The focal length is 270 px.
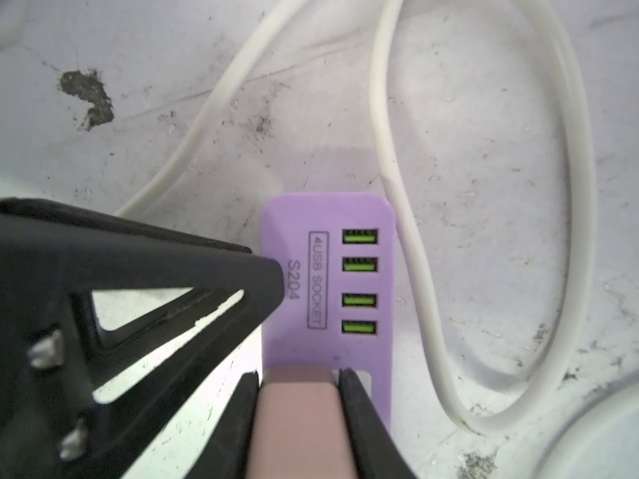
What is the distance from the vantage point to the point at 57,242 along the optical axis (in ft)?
0.160

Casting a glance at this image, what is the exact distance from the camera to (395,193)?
126mm

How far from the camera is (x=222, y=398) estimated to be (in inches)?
5.42

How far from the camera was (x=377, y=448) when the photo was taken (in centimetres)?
6.5

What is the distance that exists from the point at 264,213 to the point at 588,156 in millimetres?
133

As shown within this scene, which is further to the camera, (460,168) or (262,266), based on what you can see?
(460,168)

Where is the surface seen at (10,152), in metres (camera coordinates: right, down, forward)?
(-0.161, -0.042, 0.125)

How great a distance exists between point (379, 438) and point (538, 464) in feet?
0.412

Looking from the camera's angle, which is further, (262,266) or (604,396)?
(604,396)

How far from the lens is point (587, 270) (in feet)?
0.413

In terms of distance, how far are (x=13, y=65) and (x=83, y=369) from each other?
0.523 ft

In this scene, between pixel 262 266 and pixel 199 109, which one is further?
pixel 199 109

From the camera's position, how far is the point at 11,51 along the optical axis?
0.393 feet

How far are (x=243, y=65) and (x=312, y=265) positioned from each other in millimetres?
93

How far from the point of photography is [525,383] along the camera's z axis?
0.445 feet

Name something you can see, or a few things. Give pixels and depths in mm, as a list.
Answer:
- purple socket strip (327,290): 99 mm
- pink plug (299,424): 71 mm

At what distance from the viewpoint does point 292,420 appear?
7.2cm

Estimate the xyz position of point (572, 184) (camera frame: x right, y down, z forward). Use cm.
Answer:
(10.6, -2.2, 12.4)
